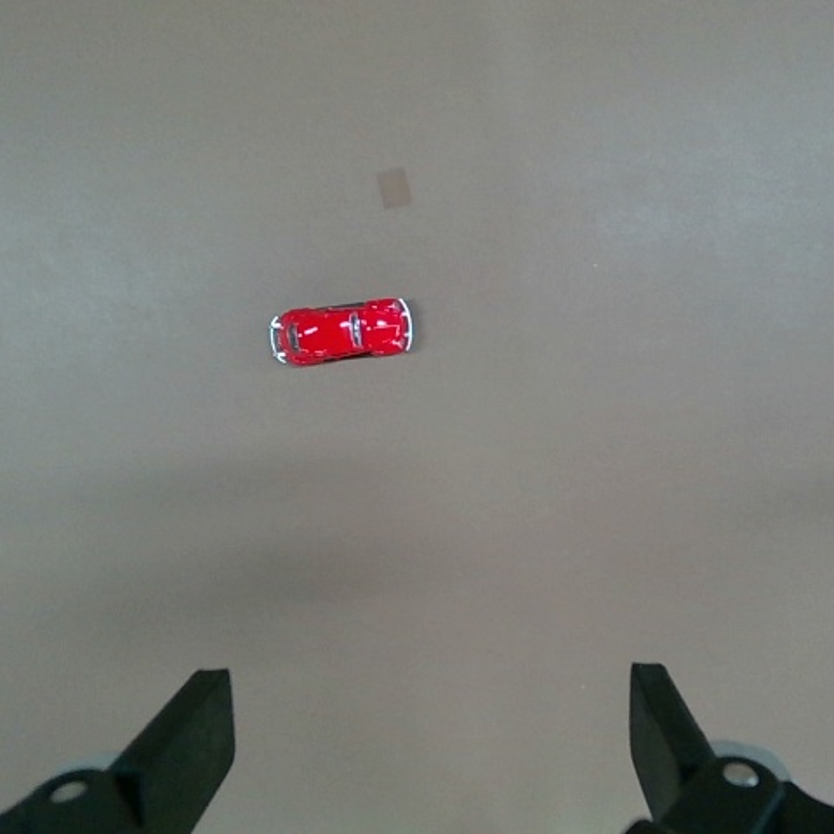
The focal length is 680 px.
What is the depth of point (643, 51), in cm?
52.4
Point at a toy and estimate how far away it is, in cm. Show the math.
Pixel: (343, 332)
Opposite edges: (270, 341), (413, 323)
Span in the image = sqrt((413 - 270)^2 + (341 - 323)^2) = 144 px
Actual span ≈ 12.0 cm
Depth = focal length * actual span / span in the image = 680 * 12.0 / 144 = 56.7 cm
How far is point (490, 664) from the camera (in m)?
0.618
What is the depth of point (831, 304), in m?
0.560
